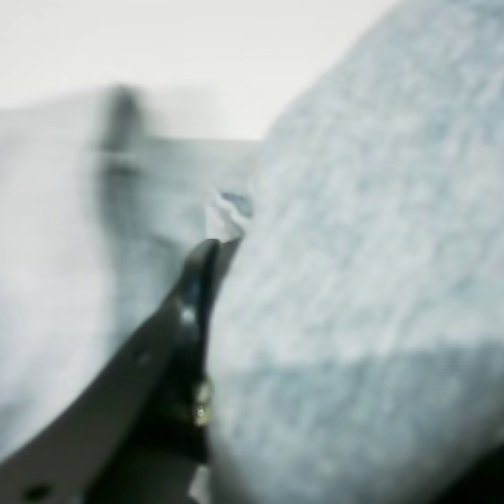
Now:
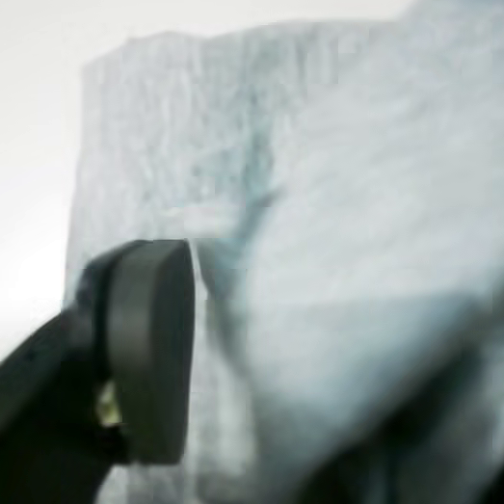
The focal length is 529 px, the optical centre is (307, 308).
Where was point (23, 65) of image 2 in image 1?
out of view
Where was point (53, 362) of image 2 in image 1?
on the gripper
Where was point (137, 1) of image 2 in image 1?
out of view
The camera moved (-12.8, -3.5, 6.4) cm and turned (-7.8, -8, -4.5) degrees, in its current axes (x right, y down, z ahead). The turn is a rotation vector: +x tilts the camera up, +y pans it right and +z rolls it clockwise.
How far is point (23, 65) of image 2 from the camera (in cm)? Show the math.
In image 1: out of view, so can't triangulate
Depth by eye: about 19.3 cm
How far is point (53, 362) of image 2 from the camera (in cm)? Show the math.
In image 1: it moves with the camera, so can't triangulate
Depth by eye: about 7.3 cm
